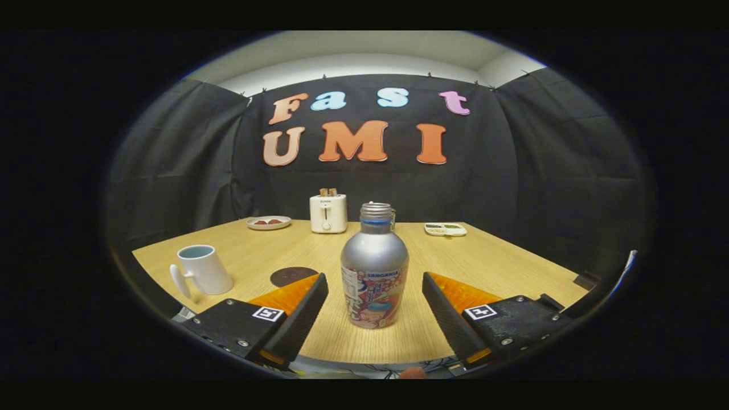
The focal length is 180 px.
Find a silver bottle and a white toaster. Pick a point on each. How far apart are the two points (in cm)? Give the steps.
Silver bottle: pixel (375, 267), depth ~ 16.6 cm
White toaster: pixel (327, 213), depth ~ 70.0 cm
Gap in the image plane ~ 17.4 cm
Depth gap = 70.0 - 16.6 = 53.4 cm
Distance = sqrt(gap in the image plane**2 + depth gap**2) = sqrt(17.4**2 + 53.4**2) = 56.2 cm
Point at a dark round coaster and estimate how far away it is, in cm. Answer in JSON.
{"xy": [290, 276], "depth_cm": 33.9}
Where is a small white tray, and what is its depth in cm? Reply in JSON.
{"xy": [446, 229], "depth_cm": 69.3}
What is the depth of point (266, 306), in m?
0.082
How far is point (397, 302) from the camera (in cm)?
19.2
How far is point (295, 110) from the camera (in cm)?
95.3
